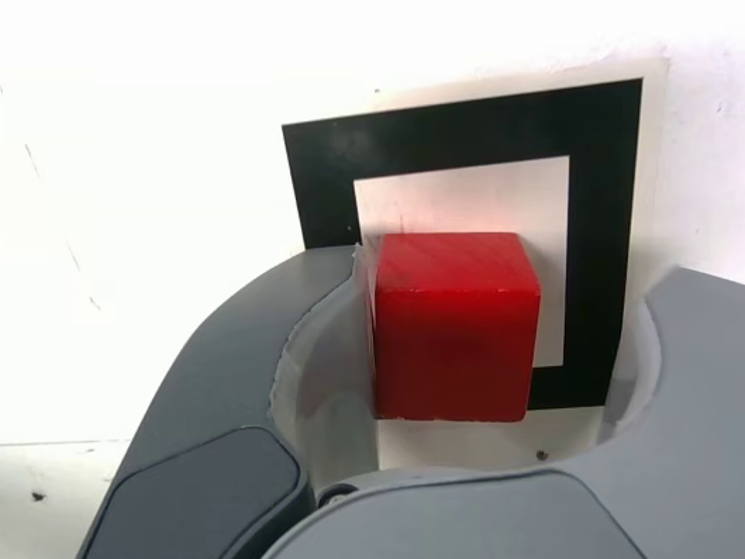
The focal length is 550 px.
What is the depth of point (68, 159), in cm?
16.7
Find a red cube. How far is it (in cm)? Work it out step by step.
Location: (458, 294)
Opposite edges: (375, 326), (535, 326)
Size in the image = 535 - 375 = 160 px
Actual size ~ 3.8 cm
Distance = focal length * actual size / size in the image = 550 * 3.8 / 160 = 13.1 cm
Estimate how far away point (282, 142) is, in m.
0.159
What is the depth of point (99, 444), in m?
0.219
